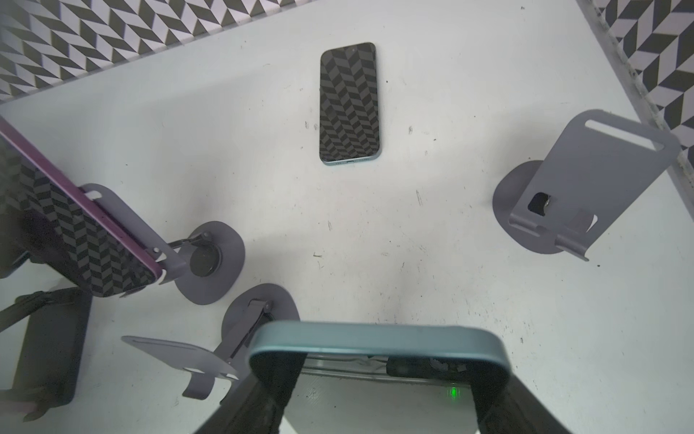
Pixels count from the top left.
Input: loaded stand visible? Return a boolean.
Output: True
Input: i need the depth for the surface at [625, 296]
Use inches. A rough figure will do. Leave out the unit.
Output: 8
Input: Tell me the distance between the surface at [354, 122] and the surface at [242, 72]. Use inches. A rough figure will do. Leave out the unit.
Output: 8
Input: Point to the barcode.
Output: Not visible.
